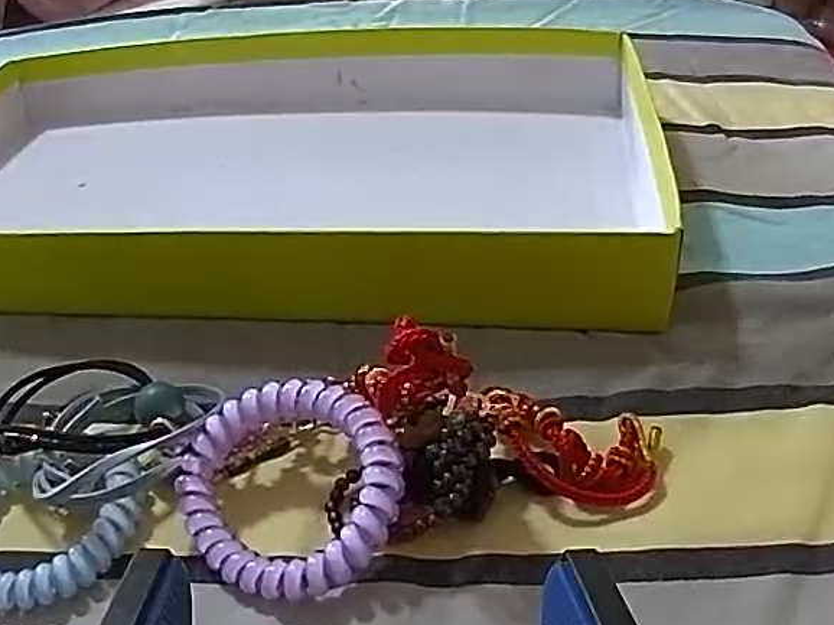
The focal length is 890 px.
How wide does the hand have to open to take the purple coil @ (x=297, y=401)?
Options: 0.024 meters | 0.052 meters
0.052 meters
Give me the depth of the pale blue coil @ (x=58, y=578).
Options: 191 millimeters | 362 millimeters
191 millimeters
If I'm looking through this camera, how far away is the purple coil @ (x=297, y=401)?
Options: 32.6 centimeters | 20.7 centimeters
20.7 centimeters
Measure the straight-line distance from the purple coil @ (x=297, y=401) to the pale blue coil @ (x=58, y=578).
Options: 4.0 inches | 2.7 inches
2.7 inches
